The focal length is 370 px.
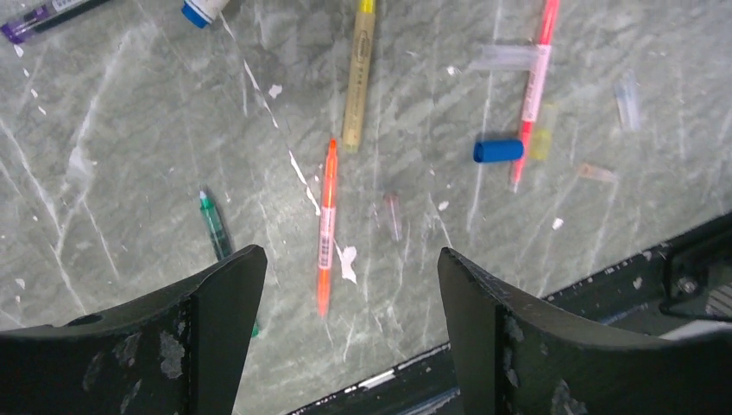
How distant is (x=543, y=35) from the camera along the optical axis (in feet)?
0.772

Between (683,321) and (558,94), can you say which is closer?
(558,94)

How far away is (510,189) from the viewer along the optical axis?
0.282 metres

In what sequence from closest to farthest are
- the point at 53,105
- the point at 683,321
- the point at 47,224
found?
the point at 53,105, the point at 47,224, the point at 683,321

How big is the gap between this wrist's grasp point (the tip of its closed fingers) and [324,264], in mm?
122

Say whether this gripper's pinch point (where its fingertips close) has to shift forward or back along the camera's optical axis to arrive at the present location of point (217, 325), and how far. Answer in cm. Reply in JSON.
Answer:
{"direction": "back", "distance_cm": 4.6}

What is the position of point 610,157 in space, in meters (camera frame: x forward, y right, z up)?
(0.291, 0.194, 0.041)

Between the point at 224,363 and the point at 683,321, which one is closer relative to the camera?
the point at 224,363

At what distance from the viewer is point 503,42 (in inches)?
9.36

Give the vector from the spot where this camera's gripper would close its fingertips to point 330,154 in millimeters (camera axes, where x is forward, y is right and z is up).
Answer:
(89, -16, 53)

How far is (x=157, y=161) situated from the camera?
0.224 metres

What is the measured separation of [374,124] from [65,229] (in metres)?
0.205

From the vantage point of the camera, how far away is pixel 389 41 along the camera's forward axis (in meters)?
0.223

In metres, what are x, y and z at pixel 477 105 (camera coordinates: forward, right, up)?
(0.251, 0.076, 0.071)

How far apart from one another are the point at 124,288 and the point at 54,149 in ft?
0.325

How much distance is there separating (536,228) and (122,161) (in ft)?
0.988

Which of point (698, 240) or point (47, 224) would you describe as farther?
point (698, 240)

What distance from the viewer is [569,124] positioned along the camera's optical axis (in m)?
0.270

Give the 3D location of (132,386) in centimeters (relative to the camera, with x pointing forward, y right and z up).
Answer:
(6.6, -4.2, -3.2)

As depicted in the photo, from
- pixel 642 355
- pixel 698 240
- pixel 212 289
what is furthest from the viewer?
pixel 698 240

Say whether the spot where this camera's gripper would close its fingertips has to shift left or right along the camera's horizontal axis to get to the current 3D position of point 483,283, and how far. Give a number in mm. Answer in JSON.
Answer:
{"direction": "right", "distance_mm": 38}

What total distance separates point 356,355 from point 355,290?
0.227 ft

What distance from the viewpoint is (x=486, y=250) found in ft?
0.996

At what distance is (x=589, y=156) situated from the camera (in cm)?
28.7

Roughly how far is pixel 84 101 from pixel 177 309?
0.184 meters

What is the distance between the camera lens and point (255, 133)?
230 mm

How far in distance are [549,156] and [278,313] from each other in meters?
0.238
